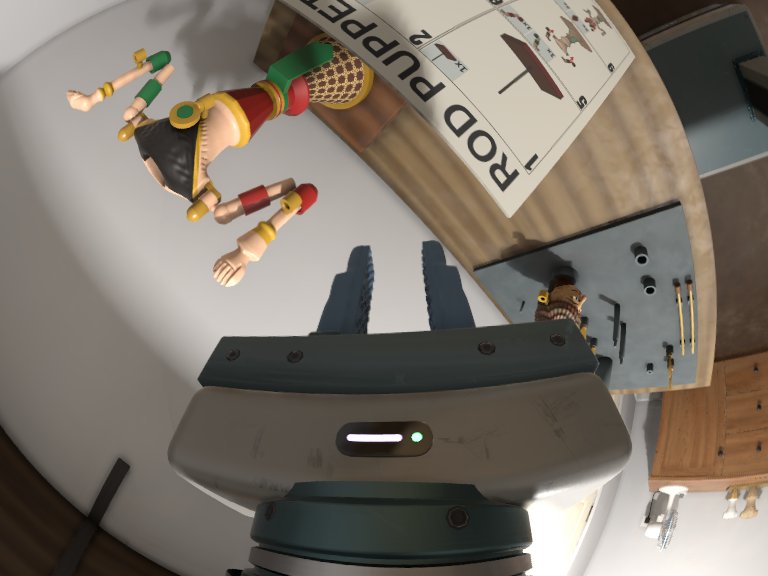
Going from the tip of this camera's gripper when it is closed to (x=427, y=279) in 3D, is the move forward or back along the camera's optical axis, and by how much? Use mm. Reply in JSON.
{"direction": "back", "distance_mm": 35}

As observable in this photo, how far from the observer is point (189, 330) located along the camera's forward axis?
31.5 cm

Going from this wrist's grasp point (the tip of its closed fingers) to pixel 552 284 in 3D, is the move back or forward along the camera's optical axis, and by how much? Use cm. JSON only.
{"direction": "forward", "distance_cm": 25.2}

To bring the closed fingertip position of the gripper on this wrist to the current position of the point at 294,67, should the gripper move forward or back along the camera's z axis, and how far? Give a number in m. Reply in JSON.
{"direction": "forward", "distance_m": 0.093}

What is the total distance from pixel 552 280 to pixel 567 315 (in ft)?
0.225

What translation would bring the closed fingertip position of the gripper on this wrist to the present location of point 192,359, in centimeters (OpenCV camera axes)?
(-25.5, 10.9, 14.7)

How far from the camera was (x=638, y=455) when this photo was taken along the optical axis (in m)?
1.216

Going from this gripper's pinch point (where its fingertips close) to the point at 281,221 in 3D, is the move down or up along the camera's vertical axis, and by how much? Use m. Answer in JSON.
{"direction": "up", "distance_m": 0.043}

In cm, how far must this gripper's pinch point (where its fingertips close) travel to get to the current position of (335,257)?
30.3

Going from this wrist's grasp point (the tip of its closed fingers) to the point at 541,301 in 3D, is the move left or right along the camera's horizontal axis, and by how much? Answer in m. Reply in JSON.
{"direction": "right", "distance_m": 0.232}

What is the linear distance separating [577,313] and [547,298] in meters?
0.055

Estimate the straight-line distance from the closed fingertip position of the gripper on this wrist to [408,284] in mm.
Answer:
357

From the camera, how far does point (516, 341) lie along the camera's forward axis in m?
0.070

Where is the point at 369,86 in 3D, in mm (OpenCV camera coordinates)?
(-21, -292, 349)

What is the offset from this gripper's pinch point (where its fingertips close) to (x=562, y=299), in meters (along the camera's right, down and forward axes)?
(0.268, 0.034, 0.226)

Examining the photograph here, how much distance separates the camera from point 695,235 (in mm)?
246

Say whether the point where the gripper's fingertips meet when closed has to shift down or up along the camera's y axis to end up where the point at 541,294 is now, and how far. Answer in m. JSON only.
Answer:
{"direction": "down", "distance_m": 0.026}

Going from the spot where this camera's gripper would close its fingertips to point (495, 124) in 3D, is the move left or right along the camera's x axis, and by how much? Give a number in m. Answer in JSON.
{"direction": "right", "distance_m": 0.058}

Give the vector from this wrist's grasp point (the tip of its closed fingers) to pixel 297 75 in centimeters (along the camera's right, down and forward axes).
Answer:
(-10.6, -22.6, 9.5)

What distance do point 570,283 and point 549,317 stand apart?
90 millimetres
